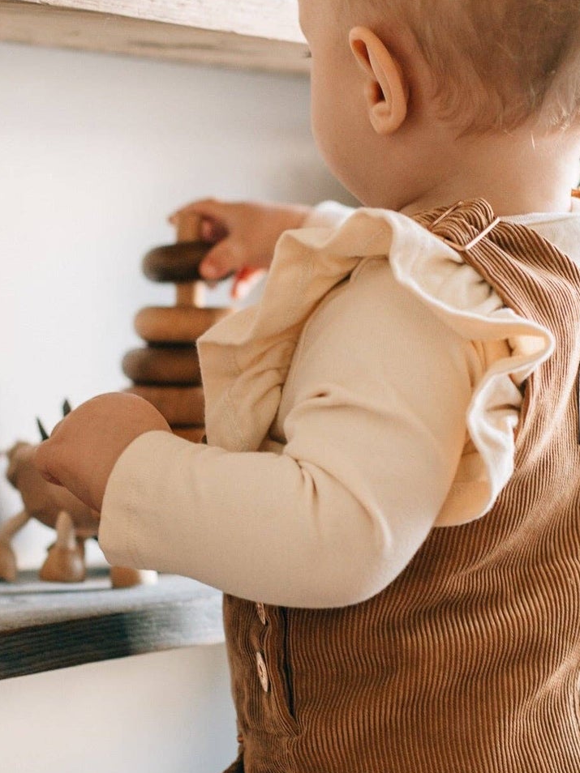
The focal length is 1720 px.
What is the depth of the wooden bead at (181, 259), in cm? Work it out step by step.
Opposite edges: (142, 261), (203, 258)
Physical size ≈ 4.5 cm
Size in pixels = √((203 − 142)² + (261 − 258)²) = 61 px
Depth = focal length × physical size / size in pixels = 1720 × 4.5 / 61 = 126.9 cm
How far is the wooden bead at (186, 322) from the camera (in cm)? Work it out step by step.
Opposite edges: (135, 315), (228, 313)
Physical size ≈ 6.7 cm
Size in pixels = √((228 − 135)² + (315 − 313)²) = 93 px
Depth = focal length × physical size / size in pixels = 1720 × 6.7 / 93 = 123.9 cm
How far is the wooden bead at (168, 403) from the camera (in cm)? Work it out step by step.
Opposite edges: (129, 388), (202, 391)
Physical size ≈ 5.3 cm
Size in pixels = √((202 − 129)² + (391 − 388)²) = 73 px
Depth = focal length × physical size / size in pixels = 1720 × 5.3 / 73 = 124.9 cm
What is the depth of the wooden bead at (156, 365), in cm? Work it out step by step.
Opposite edges: (121, 366), (199, 364)
Physical size ≈ 5.6 cm
Size in pixels = √((199 − 121)² + (366 − 364)²) = 78 px
Depth = focal length × physical size / size in pixels = 1720 × 5.6 / 78 = 123.5 cm
